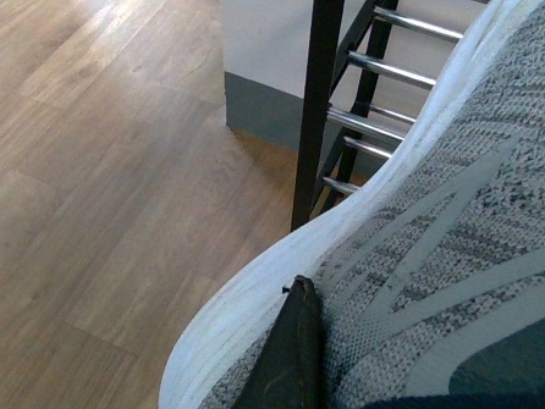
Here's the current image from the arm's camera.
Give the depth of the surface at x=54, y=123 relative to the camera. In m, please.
The depth of the surface at x=54, y=123 is 0.825m.
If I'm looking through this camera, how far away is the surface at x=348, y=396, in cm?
From the lens, the surface at x=348, y=396 is about 7.0cm away.
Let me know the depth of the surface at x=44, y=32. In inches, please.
The surface at x=44, y=32 lies at roughly 37.8in from the camera.
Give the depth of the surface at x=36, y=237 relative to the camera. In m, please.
In camera coordinates, the surface at x=36, y=237 has a depth of 0.697m.
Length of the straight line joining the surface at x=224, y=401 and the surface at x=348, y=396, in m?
Between the surface at x=224, y=401 and the surface at x=348, y=396, the distance is 0.039m.
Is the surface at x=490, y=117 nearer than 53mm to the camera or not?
no
